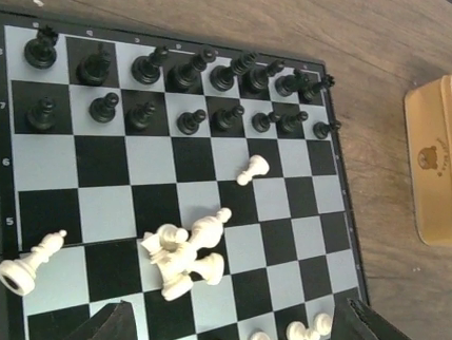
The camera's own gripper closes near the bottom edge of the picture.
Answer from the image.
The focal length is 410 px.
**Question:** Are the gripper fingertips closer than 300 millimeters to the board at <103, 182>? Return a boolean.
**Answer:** true

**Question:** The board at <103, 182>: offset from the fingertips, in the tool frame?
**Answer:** 78 millimeters to the left, then 36 millimeters down, then 150 millimeters forward

